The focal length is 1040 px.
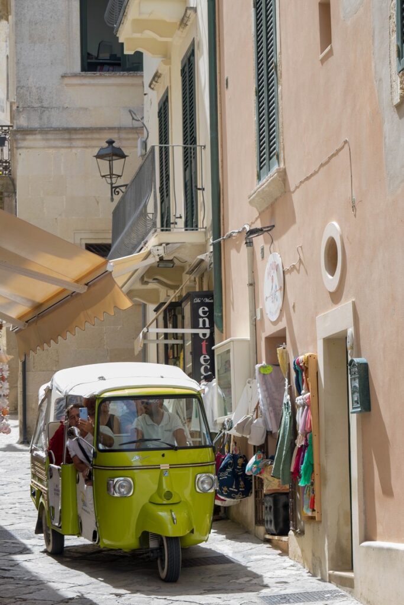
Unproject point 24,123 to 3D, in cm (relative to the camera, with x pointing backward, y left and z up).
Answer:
(-2514, 429, 434)

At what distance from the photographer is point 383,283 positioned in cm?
825

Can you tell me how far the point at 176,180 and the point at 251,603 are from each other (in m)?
9.48

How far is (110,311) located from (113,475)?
5.32 ft

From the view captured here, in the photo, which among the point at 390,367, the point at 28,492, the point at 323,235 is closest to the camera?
the point at 390,367

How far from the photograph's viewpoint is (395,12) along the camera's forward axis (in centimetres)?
788

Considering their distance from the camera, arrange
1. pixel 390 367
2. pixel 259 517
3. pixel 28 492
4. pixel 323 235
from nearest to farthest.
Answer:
pixel 390 367 < pixel 323 235 < pixel 259 517 < pixel 28 492

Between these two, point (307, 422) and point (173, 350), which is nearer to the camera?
point (307, 422)

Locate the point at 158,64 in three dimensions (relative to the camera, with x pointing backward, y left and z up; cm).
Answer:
(-1872, 78, 430)

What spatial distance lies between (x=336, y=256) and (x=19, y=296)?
3.66 metres

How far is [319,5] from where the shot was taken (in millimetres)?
9875

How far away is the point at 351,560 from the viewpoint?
9.55m

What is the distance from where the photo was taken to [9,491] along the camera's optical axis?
17219 mm

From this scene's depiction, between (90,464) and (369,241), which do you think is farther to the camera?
(90,464)

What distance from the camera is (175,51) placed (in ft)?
57.5

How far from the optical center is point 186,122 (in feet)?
54.7

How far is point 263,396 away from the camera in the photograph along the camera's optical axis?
11.7 m

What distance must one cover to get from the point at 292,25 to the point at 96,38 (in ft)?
54.7

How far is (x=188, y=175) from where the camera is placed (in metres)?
16.2

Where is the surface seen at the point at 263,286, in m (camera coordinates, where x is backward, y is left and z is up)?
(-12.40, -0.73, 0.19)

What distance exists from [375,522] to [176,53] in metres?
10.9

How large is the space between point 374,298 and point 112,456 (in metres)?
3.33

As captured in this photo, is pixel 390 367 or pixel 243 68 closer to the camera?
pixel 390 367
